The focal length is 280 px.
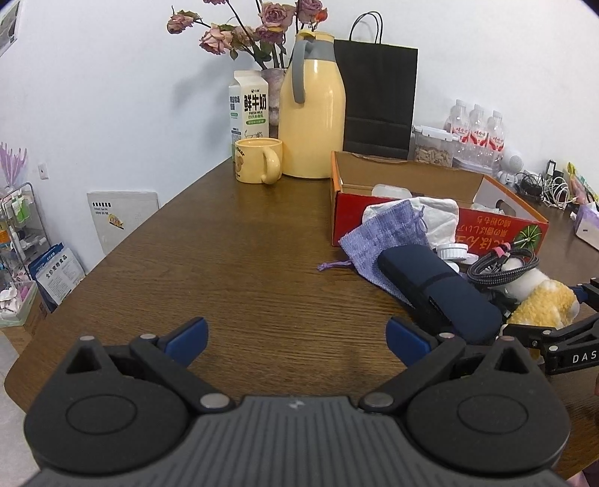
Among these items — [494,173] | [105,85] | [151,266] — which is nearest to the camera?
[151,266]

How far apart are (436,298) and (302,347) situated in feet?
0.392

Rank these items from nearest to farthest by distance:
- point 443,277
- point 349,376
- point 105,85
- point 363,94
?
1. point 349,376
2. point 443,277
3. point 363,94
4. point 105,85

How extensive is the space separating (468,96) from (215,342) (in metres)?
0.854

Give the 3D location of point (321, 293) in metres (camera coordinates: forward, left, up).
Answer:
(0.268, -0.022, -0.042)

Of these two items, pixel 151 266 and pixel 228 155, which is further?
pixel 228 155

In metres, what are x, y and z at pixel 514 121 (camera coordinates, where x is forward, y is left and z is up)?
(0.598, -0.666, 0.394)

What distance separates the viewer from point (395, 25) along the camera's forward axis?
0.540m

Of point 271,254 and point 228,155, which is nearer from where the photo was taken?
point 271,254

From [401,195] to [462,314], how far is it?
235 millimetres

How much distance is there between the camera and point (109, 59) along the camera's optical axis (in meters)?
0.663

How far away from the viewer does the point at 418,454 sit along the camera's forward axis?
0.131 ft

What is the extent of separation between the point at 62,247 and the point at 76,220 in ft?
0.806

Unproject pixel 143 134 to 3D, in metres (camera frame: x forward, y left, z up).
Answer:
(0.811, 0.538, 0.405)

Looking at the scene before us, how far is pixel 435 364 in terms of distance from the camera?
0.074 meters

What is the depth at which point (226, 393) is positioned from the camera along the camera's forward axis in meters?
0.173

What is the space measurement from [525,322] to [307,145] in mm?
474

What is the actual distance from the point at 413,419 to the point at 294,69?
51.5cm

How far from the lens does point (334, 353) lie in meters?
0.207

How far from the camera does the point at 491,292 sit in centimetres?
23.6

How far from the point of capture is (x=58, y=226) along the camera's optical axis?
3.660 feet

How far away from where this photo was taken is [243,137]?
59.9cm

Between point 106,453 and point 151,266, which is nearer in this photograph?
point 106,453
